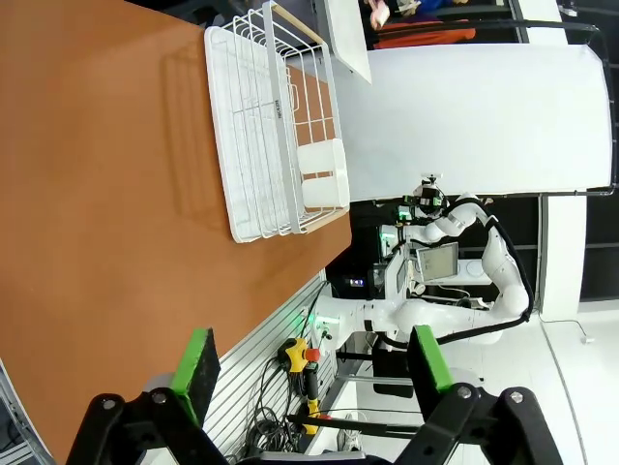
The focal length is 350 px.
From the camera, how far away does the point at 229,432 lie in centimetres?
68.1

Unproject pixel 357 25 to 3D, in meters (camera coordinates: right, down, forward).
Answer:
(0.233, -1.023, 1.473)

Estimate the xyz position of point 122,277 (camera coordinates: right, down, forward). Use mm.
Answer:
(-240, 51, 405)

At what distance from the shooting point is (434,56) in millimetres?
1681

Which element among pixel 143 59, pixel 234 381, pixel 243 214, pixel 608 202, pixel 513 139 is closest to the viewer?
pixel 143 59

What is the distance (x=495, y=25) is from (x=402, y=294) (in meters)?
2.016

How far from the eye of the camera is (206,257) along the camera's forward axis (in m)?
0.564

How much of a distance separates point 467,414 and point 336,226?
107.7 centimetres

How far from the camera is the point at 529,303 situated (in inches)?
36.05

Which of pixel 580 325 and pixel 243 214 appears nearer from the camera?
pixel 243 214

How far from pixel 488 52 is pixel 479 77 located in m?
0.163

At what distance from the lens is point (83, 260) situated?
352mm

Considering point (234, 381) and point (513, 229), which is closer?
point (234, 381)

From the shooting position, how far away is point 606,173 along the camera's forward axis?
4.881 feet

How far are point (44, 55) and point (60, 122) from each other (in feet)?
0.290

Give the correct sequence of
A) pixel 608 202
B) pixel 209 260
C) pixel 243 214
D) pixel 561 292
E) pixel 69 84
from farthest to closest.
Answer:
pixel 561 292
pixel 608 202
pixel 243 214
pixel 209 260
pixel 69 84

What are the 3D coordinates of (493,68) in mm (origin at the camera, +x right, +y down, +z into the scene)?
(1016, -931, 1588)

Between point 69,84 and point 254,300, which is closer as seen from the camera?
point 69,84

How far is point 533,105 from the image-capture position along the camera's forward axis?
156.2 cm

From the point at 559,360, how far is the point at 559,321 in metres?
0.784

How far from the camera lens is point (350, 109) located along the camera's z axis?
1902mm

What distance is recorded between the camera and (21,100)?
26.6 cm

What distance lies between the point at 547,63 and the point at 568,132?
405 mm
